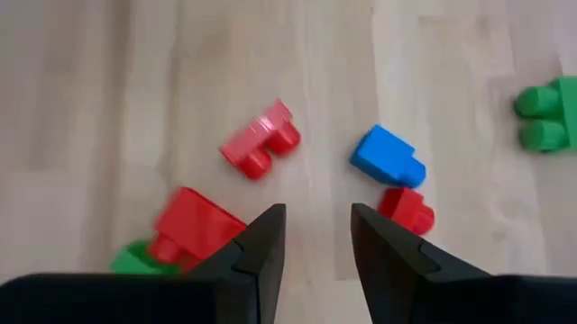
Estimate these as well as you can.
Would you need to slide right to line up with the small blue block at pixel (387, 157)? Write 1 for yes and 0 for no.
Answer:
1
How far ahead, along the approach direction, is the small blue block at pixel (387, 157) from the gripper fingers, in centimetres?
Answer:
12.4 cm ahead.
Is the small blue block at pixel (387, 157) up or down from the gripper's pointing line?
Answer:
The gripper should go down.
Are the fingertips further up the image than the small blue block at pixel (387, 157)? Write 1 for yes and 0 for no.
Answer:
0.
